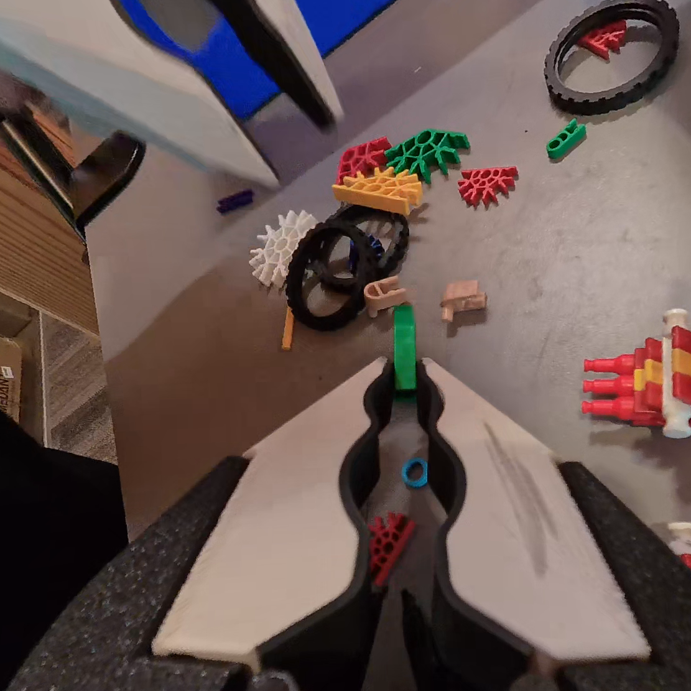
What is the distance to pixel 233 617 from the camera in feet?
0.21

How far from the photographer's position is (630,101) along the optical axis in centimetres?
17.9

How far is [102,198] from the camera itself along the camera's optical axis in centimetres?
37.4

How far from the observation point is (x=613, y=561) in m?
0.07

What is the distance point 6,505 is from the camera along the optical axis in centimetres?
23.5

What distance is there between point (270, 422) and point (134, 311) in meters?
0.13

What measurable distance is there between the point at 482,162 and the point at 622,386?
0.12 metres

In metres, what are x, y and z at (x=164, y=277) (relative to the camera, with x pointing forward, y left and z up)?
(0.297, 0.095, 0.032)

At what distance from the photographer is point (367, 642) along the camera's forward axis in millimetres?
140

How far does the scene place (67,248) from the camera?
72.3cm

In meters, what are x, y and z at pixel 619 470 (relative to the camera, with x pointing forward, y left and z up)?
(0.126, -0.076, -0.035)

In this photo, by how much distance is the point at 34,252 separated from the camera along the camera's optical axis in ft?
2.34

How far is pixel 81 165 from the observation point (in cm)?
41.4

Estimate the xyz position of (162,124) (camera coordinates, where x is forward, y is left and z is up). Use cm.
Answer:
(12.9, 4.0, 4.8)
